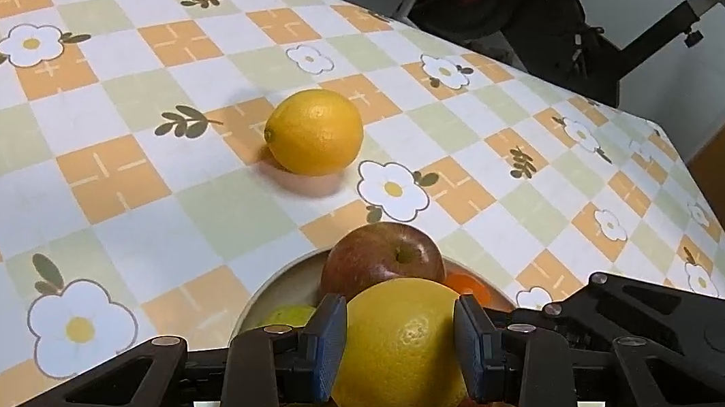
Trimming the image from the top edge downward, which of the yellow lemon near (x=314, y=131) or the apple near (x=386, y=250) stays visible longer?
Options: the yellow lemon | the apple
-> the apple
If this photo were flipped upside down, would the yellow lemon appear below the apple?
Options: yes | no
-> yes
